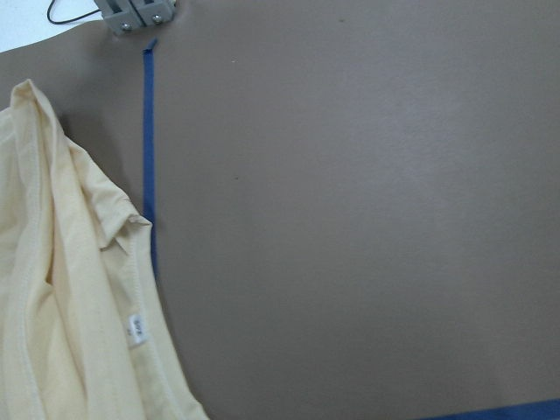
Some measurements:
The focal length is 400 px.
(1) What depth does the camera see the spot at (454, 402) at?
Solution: Roughly 23.4 centimeters from the viewpoint.
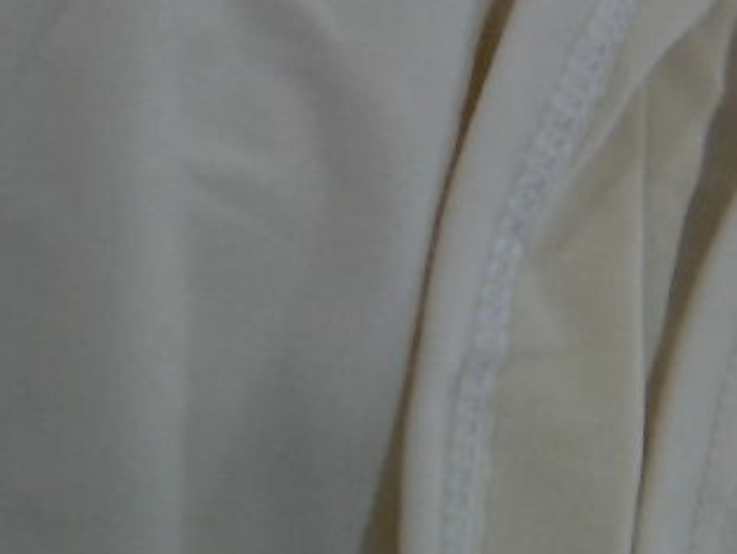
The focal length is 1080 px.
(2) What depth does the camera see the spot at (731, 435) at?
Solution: Roughly 19.3 centimeters from the viewpoint.
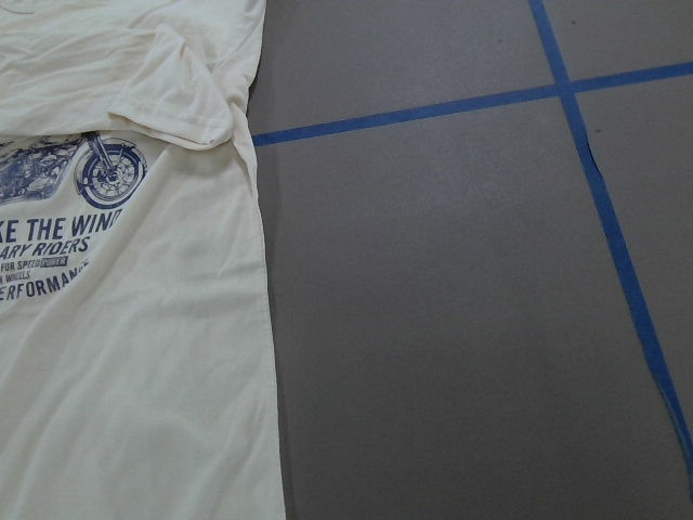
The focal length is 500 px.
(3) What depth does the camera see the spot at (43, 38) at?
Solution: Roughly 43.1 centimeters from the viewpoint.
